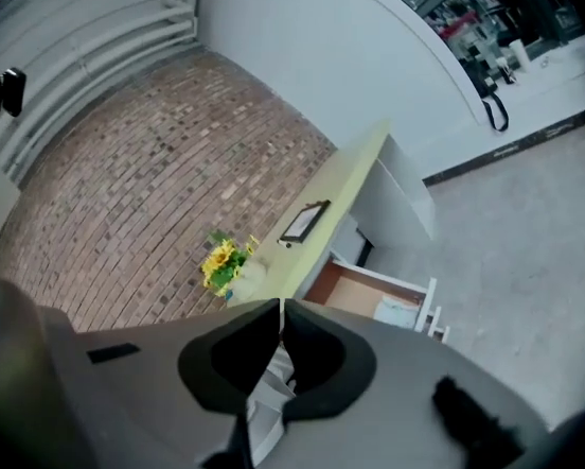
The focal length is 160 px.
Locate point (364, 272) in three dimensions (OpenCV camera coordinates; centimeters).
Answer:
(20.1, 10.7, 43.1)

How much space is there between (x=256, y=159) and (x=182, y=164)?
0.481 m

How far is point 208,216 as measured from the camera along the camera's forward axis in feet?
2.728

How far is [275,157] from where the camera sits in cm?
105.8

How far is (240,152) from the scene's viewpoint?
0.950 meters

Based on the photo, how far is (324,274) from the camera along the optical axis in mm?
513

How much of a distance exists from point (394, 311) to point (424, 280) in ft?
1.940

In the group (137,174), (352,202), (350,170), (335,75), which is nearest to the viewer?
(352,202)

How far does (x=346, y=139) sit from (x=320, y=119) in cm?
28.3

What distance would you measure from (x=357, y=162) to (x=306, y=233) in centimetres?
32.5

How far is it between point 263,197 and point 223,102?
84.4cm

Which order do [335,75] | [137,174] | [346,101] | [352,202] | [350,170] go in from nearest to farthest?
[352,202], [350,170], [137,174], [335,75], [346,101]

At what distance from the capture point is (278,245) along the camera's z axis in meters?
0.608

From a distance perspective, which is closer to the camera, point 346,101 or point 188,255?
point 188,255

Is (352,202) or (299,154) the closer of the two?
(352,202)

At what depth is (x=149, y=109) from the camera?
2.227 ft

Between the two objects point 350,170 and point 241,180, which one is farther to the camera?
point 241,180

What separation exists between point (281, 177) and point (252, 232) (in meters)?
0.436

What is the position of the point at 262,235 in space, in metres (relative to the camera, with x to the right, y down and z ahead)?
(-0.183, 0.004, 0.957)

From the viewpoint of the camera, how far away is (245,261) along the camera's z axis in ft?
1.475

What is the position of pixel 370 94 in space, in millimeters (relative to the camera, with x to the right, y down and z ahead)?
(557, -944, 816)

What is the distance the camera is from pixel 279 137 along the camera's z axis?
1093 mm

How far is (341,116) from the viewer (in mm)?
1060
